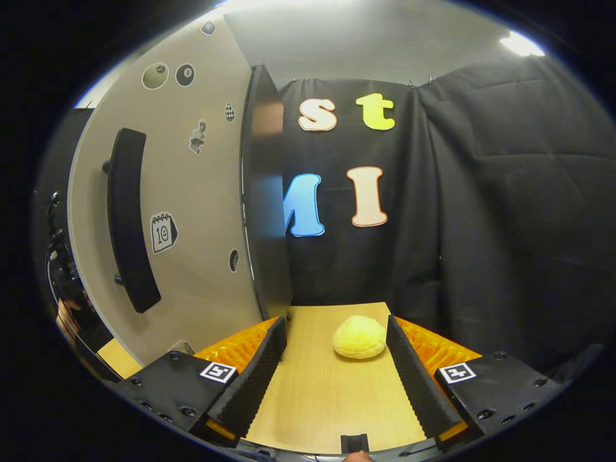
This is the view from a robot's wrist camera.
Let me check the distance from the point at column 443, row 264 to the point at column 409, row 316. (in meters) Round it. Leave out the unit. 0.32
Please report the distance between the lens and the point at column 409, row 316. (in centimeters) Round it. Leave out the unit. 78
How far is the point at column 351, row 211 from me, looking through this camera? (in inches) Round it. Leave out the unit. 32
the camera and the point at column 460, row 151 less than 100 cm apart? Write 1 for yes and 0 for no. 1
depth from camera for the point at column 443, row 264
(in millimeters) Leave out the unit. 694
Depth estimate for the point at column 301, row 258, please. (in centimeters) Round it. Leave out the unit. 84
